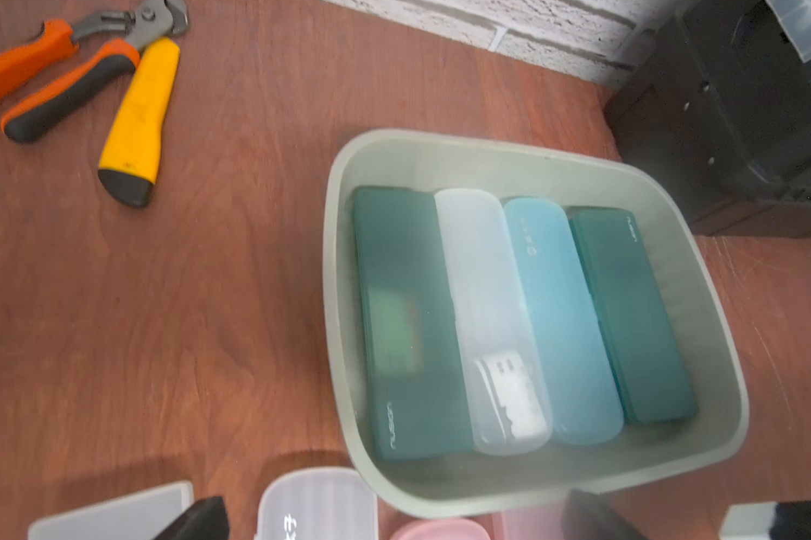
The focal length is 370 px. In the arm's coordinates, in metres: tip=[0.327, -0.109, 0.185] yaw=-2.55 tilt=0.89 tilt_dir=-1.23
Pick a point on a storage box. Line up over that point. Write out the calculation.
Storage box: at (531, 166)
Spot straight below the gripper: (328, 475)
Error right in the image ≈ 0.161 m
Error up in the image ≈ 0.238 m
Image right, in the arm's axes = (cos(yaw), sin(yaw)) = (cos(-2.55), sin(-2.55)) = (-0.830, -0.558)
Image up, in the arm's axes = (-sin(yaw), cos(yaw)) = (0.558, -0.830)
Move = error right × image right + error up × image up = 0.161 × (-0.830, -0.558) + 0.238 × (0.558, -0.830) = (-0.001, -0.287) m
Target = tip + move = (0.327, -0.109) + (-0.001, -0.287) = (0.326, -0.396) m
Length of the move = √((-0.001)² + (-0.287)²) = 0.287 m
Lined up to begin with (within 0.02 m)? 0.287 ≥ 0.02, so no
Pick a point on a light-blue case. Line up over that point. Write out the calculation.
Light-blue case: at (575, 362)
Spot straight below the gripper: (328, 475)
Error right in the image ≈ 0.206 m
Error up in the image ≈ 0.080 m
Image right, in the arm's axes = (cos(yaw), sin(yaw)) = (cos(-2.55), sin(-2.55)) = (-0.830, -0.558)
Image up, in the arm's axes = (-sin(yaw), cos(yaw)) = (0.558, -0.830)
Move = error right × image right + error up × image up = 0.206 × (-0.830, -0.558) + 0.080 × (0.558, -0.830) = (-0.126, -0.181) m
Target = tip + move = (0.327, -0.109) + (-0.126, -0.181) = (0.201, -0.290) m
Length of the move = √((-0.126)² + (-0.181)²) = 0.221 m
Lined up to begin with (within 0.02 m)? 0.221 ≥ 0.02, so no
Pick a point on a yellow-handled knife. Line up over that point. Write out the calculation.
Yellow-handled knife: at (130, 161)
Spot straight below the gripper: (328, 475)
Error right in the image ≈ -0.155 m
Error up in the image ≈ 0.197 m
Image right, in the arm's axes = (cos(yaw), sin(yaw)) = (cos(-2.55), sin(-2.55)) = (-0.830, -0.558)
Image up, in the arm's axes = (-sin(yaw), cos(yaw)) = (0.558, -0.830)
Move = error right × image right + error up × image up = -0.155 × (-0.830, -0.558) + 0.197 × (0.558, -0.830) = (0.239, -0.077) m
Target = tip + move = (0.327, -0.109) + (0.239, -0.077) = (0.566, -0.186) m
Length of the move = √(0.239² + (-0.077)²) = 0.251 m
Lined up to begin with (within 0.02 m)? 0.251 ≥ 0.02, so no
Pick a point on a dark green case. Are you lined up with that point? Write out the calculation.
Dark green case: at (651, 374)
Spot straight below the gripper: (328, 475)
Error right in the image ≈ 0.278 m
Error up in the image ≈ 0.073 m
Image right, in the arm's axes = (cos(yaw), sin(yaw)) = (cos(-2.55), sin(-2.55)) = (-0.830, -0.558)
Image up, in the arm's axes = (-sin(yaw), cos(yaw)) = (0.558, -0.830)
Move = error right × image right + error up × image up = 0.278 × (-0.830, -0.558) + 0.073 × (0.558, -0.830) = (-0.190, -0.216) m
Target = tip + move = (0.327, -0.109) + (-0.190, -0.216) = (0.137, -0.325) m
Length of the move = √((-0.190)² + (-0.216)²) = 0.288 m
Lined up (within 0.02 m)? 0.288 ≥ 0.02, so no
